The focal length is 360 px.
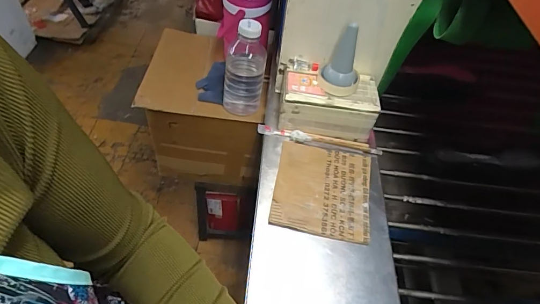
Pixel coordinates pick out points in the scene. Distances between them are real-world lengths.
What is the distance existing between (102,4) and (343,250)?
2434 mm

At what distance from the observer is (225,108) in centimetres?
91.3

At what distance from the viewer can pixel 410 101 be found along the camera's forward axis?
0.97 m

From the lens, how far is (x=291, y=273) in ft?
1.89

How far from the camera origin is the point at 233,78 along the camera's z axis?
827 mm

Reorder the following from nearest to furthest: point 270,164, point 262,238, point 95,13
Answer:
point 262,238, point 270,164, point 95,13

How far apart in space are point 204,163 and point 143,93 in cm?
26.4

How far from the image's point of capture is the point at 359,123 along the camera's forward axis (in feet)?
2.38

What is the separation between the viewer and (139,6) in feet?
8.23

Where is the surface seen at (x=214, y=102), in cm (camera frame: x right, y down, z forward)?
(-14.3, -12.7, 92.1)

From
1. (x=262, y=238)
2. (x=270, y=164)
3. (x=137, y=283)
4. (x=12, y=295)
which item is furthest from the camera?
(x=270, y=164)

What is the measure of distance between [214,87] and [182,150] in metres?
0.20

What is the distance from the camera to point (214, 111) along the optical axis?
35.37 inches

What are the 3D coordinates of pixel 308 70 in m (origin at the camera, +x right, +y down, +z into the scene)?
(0.082, -0.172, 0.757)

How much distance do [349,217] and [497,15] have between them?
41.1cm

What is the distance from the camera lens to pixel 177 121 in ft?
2.98

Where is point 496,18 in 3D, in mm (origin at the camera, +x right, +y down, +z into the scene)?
(368, -217, 582)

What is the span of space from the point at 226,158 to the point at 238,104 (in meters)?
0.19

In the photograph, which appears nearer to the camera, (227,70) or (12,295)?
(12,295)

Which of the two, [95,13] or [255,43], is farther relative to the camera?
[95,13]

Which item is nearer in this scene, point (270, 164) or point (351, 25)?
point (351, 25)

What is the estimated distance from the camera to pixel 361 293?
558 millimetres
